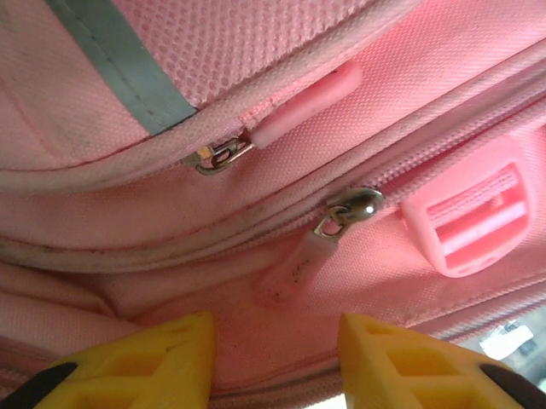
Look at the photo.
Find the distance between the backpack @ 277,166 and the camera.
I'd estimate 86 millimetres.
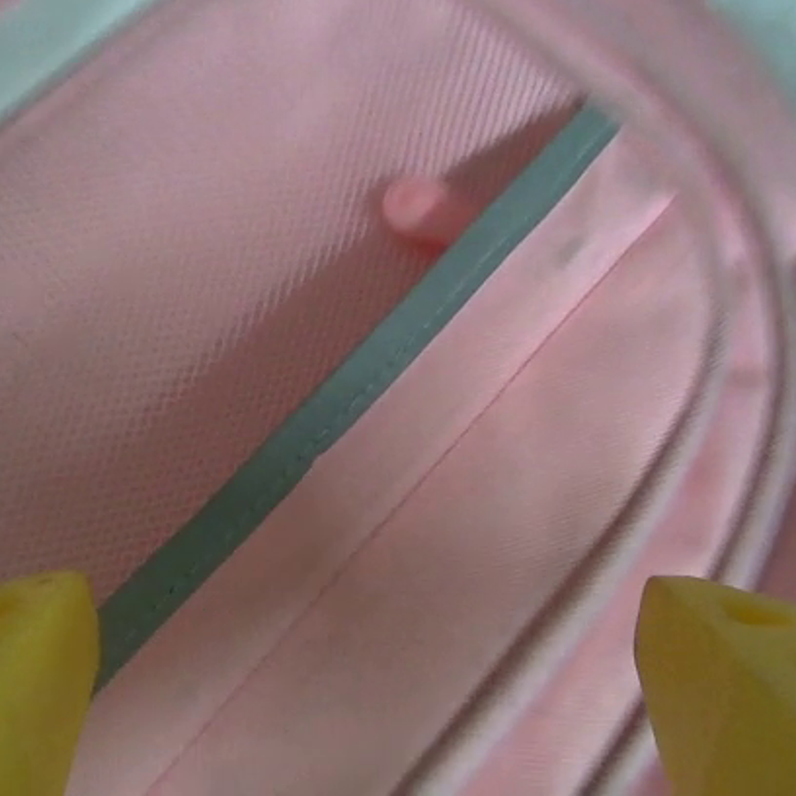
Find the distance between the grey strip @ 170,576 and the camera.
I'd estimate 129 millimetres.
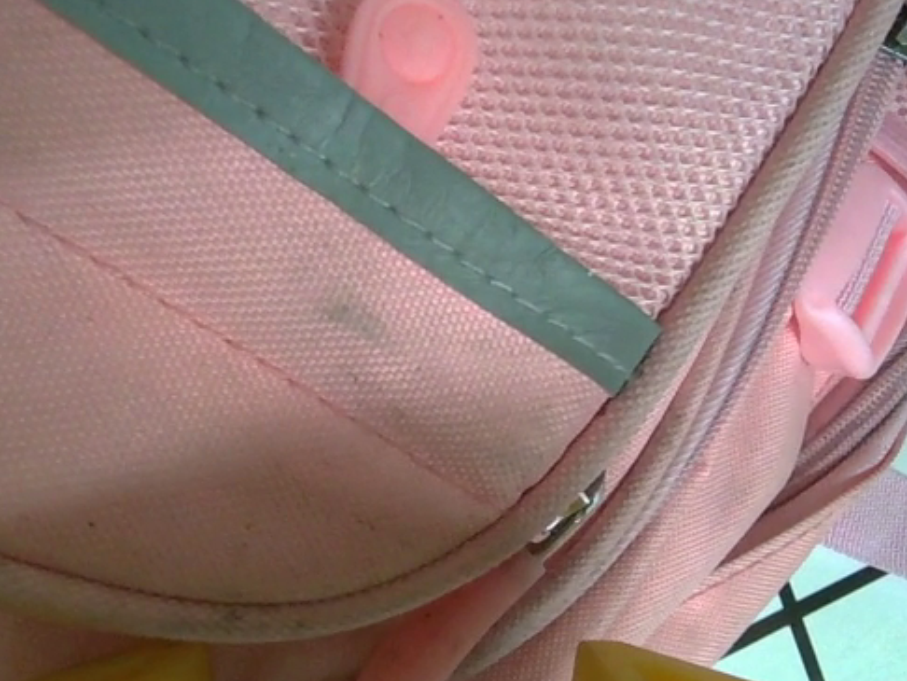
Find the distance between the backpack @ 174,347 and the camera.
I'd estimate 74 millimetres.
